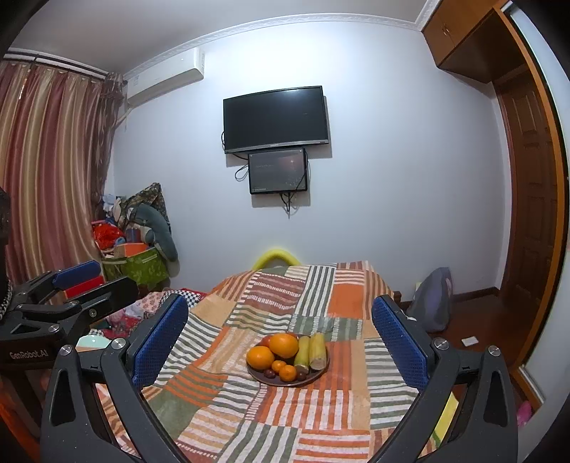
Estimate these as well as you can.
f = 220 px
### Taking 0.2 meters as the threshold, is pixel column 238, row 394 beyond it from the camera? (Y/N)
Y.

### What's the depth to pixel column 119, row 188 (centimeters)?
About 177.0 centimeters.

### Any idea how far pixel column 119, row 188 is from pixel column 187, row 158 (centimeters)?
About 91.5 centimeters.

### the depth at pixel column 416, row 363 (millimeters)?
About 67 millimeters.

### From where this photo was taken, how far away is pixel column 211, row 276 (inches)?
About 68.8 inches.

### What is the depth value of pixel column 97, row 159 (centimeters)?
About 144.0 centimeters.

